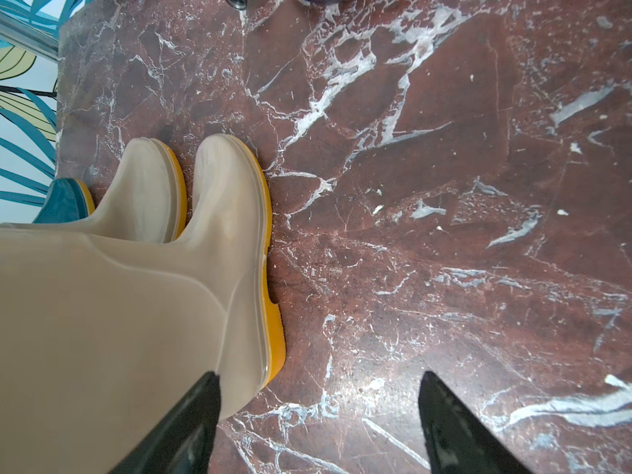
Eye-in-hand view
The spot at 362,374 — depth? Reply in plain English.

0.235 m from the camera.

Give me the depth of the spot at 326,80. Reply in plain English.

It's about 0.258 m away.

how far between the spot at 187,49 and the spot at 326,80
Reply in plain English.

Best guess: 0.221 m.

